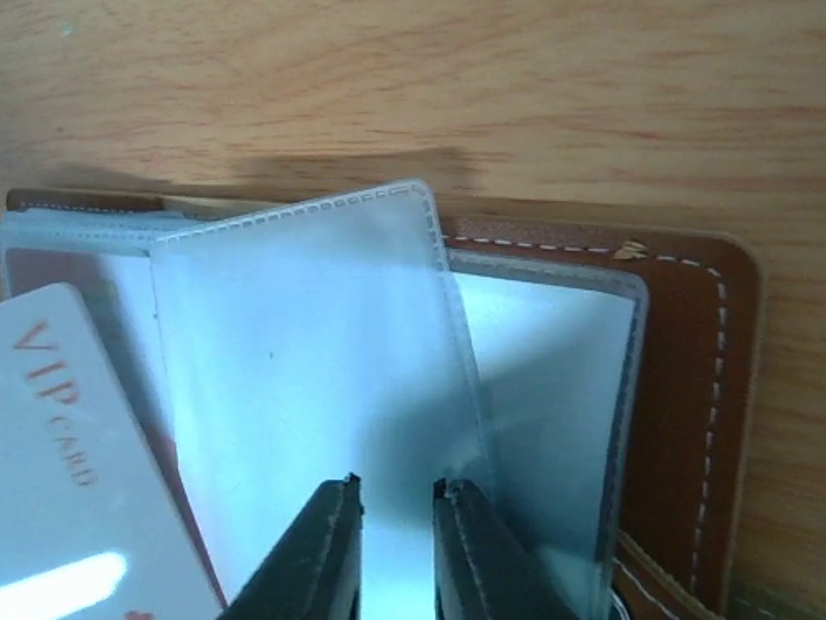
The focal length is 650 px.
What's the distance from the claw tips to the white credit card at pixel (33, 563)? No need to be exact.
7 cm away.
